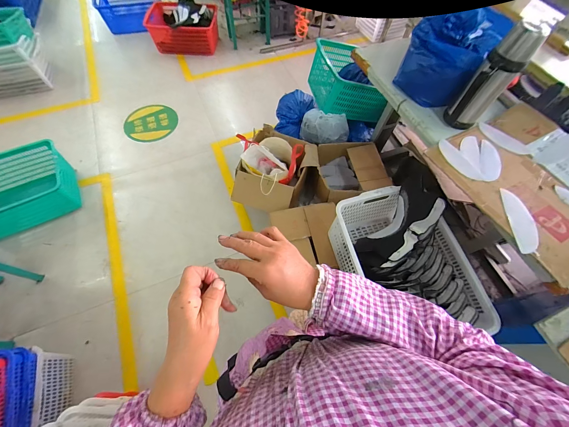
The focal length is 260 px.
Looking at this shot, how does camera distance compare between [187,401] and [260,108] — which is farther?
[260,108]

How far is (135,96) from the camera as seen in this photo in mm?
2036

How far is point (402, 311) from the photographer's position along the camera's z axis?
322mm

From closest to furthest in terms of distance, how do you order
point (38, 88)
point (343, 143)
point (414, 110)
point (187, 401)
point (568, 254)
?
point (187, 401), point (568, 254), point (414, 110), point (343, 143), point (38, 88)

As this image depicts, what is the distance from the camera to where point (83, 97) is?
2.063 metres

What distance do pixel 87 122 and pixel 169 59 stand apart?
92.6 cm

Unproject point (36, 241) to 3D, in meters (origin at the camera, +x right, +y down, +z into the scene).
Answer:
(-1.401, 0.158, 1.445)

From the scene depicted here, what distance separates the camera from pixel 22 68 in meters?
1.858

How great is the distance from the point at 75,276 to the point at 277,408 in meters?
1.621

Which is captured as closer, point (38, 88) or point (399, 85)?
point (399, 85)

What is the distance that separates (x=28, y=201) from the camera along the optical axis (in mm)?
1393

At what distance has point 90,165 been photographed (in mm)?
1726

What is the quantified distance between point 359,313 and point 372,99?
54.90 inches

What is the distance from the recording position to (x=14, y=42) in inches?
68.96

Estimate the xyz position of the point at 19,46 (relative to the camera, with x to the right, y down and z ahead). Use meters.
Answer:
(-1.851, -1.164, 1.786)

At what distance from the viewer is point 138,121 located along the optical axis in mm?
1933

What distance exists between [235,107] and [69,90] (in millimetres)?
1355

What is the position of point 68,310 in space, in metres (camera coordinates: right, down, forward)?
(-1.119, 0.501, 1.322)

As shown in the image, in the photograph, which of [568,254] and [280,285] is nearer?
[280,285]

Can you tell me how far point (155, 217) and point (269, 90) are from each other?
146.5 cm

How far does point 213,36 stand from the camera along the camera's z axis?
89.16 inches

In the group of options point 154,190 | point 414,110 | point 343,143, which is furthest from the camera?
point 154,190

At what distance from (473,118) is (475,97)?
8.8cm
